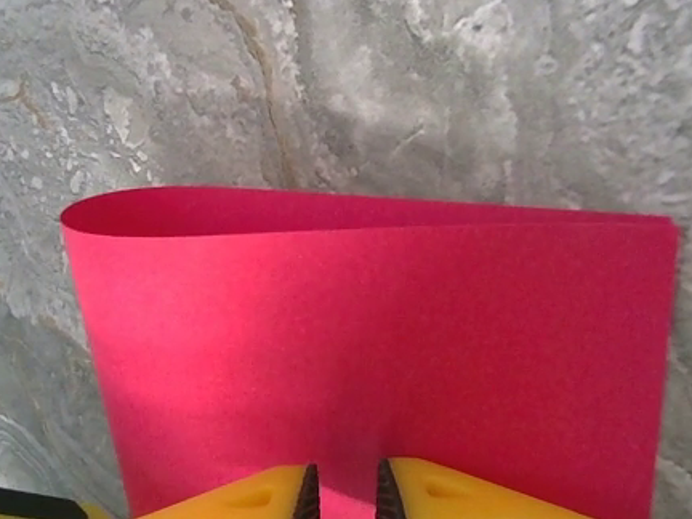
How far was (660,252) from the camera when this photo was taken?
0.068 meters

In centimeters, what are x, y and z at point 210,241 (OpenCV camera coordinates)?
(-2.1, -0.3, 9.6)

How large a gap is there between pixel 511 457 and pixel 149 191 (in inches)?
2.69

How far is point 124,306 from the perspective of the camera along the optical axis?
0.359 ft

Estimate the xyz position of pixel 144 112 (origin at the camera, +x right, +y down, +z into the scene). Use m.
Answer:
(-0.038, -0.027, 0.116)

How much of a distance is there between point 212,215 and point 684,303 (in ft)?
0.215

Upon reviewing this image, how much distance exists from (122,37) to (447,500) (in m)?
0.098

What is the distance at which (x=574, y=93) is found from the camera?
0.072 metres

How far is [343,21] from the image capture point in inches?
3.49

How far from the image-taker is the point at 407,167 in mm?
86

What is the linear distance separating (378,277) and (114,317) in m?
0.053

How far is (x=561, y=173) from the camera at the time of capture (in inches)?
2.94

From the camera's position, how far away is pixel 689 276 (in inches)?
2.69

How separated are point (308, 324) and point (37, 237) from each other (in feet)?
0.282

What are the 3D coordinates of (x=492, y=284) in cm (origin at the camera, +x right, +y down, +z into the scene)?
(1.8, 0.3, 7.8)

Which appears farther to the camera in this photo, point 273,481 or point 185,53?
point 185,53

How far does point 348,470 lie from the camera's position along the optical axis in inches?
3.79

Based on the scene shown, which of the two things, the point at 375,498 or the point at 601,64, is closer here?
the point at 601,64

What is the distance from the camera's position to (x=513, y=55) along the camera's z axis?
2.98 inches

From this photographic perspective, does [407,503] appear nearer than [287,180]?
Yes
